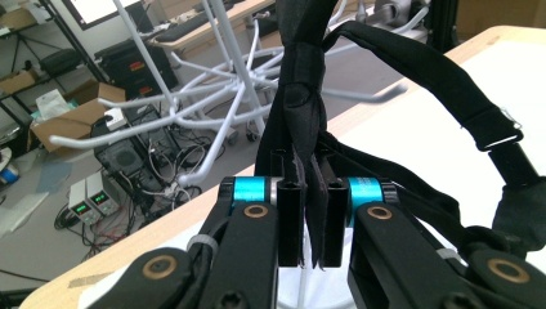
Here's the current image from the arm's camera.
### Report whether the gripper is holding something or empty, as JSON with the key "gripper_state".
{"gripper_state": "holding something"}

### Find the depth of the black strappy garment at pixel (309, 116). Use centimeters. Roughly is fine.
9 cm.

### Determine the additional camera distance of the point at (26, 94) over the point at (457, 164). Use centimeters. Roughly is fine.
197 cm.

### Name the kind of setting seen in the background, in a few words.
a cluttered lab or workshop

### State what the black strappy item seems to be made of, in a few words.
fabric, perhaps stretchy

